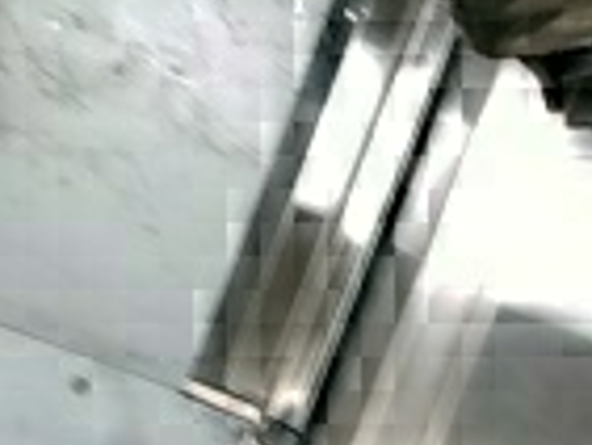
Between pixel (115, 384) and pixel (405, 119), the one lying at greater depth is pixel (115, 384).
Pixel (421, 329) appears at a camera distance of 19.6 cm.
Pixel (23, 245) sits 42.6 cm from the camera.
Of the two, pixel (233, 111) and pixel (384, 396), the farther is pixel (233, 111).
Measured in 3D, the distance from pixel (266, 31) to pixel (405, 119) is 7.5 cm.
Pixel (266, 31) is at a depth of 41.4 cm.
